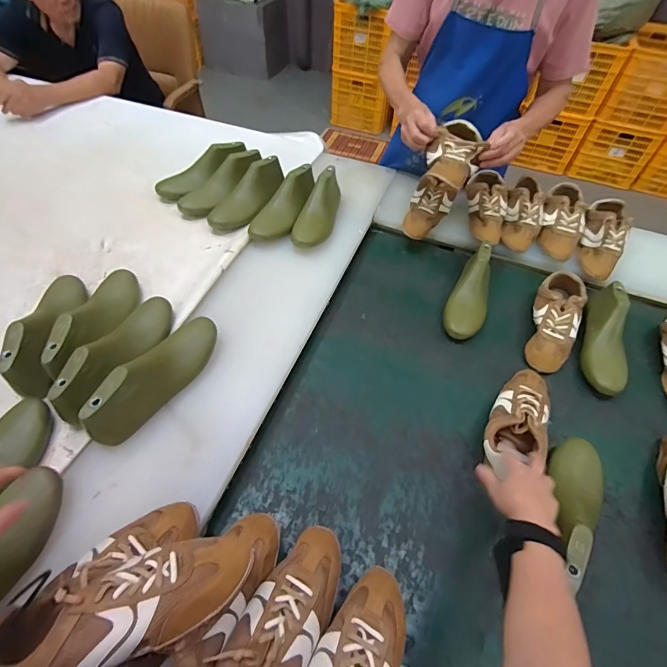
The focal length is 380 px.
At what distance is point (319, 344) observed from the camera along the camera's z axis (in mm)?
807

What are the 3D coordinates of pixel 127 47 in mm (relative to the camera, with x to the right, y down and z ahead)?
(-827, -1150, 1531)

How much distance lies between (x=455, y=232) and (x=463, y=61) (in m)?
0.381

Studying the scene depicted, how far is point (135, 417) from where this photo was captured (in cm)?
60.2

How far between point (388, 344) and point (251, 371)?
11.47 inches

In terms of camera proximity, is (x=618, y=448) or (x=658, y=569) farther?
(x=618, y=448)

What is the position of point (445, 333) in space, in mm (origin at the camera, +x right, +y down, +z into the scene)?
(242, 1, 825)

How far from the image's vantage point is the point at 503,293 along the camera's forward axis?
91.6cm

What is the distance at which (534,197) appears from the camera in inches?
37.54

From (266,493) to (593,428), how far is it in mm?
612

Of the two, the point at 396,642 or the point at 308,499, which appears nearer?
the point at 396,642

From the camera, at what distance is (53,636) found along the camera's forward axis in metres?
0.360

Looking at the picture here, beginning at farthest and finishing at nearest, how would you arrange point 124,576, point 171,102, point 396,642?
1. point 171,102
2. point 396,642
3. point 124,576

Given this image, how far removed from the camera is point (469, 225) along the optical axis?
0.975 metres

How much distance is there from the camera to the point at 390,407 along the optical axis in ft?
2.334

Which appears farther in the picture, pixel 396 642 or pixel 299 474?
pixel 299 474

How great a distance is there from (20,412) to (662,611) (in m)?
0.995

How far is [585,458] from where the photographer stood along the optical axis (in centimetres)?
63.7

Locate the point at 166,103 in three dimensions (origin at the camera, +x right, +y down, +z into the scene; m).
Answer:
(-0.749, -1.032, 1.709)

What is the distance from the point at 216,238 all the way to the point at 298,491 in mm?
610

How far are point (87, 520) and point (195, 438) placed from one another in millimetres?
177

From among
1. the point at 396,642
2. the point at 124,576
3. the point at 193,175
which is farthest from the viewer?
the point at 193,175

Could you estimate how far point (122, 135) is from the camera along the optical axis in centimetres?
120.9
